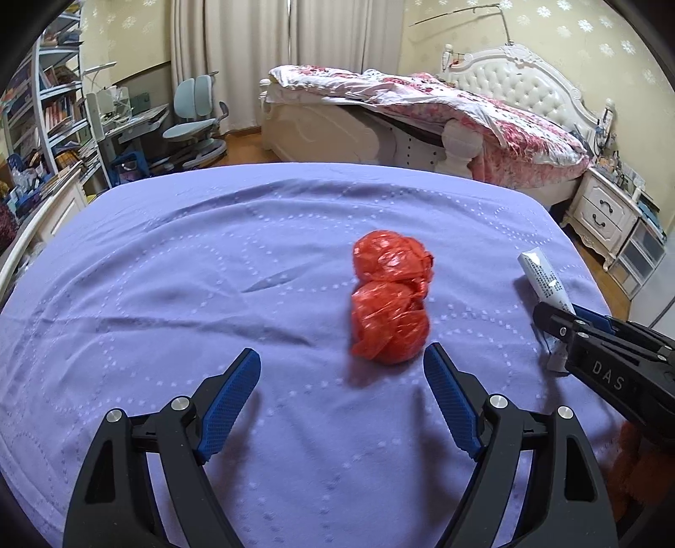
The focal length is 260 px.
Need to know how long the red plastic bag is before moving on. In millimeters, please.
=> 73 millimetres
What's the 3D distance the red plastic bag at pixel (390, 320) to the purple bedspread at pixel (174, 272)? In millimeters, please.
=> 165 millimetres
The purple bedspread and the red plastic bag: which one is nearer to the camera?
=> The red plastic bag
